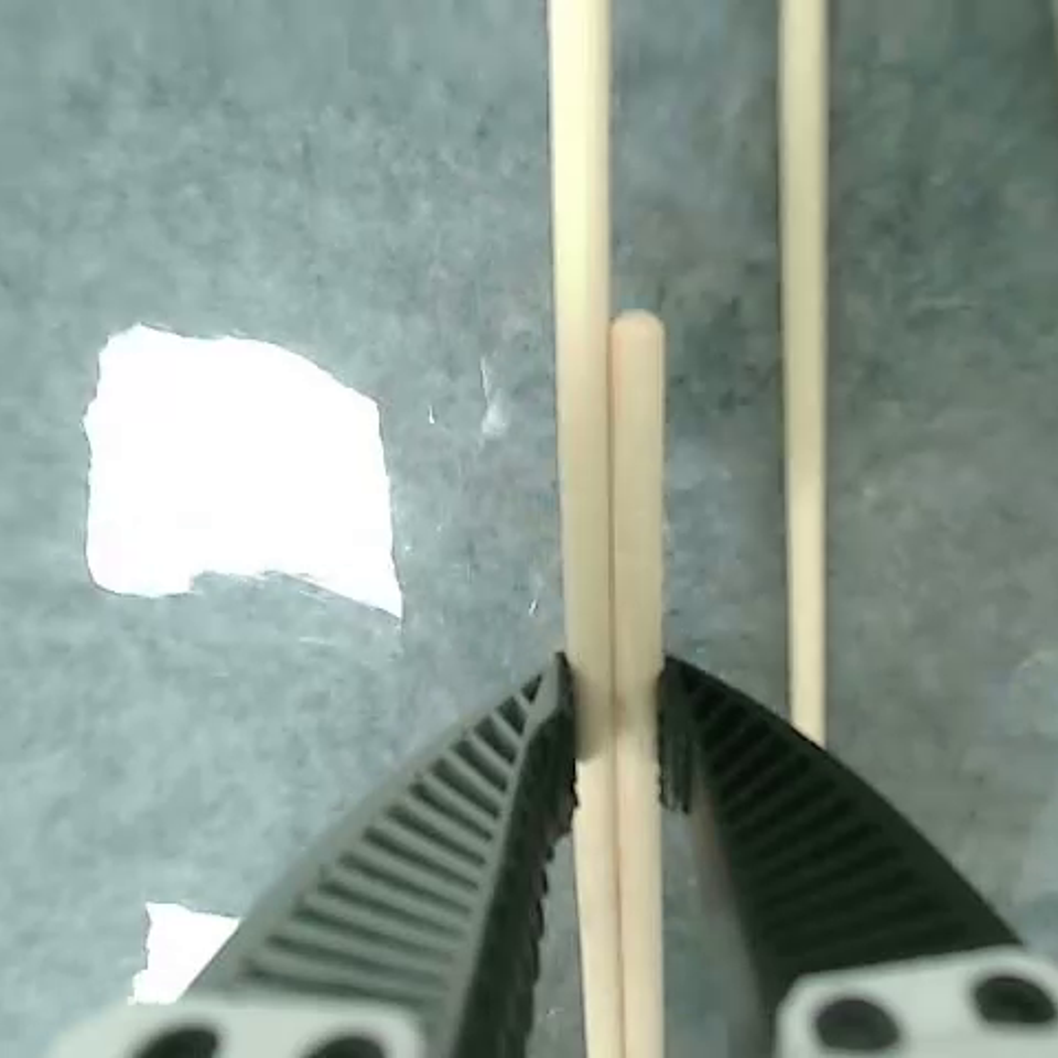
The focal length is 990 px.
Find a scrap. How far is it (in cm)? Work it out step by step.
Pixel: (230, 474)
Opposite edges: (90, 456), (389, 480)
Span in pixels = √((389 - 90)² + (480 - 456)²) = 300 px
Real span ≈ 4.6 cm
Depth = focal length · real span / span in pixels = 990 · 4.6 / 300 = 15.2 cm
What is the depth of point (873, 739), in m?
0.186
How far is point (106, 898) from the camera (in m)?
0.196
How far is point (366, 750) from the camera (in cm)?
18.3
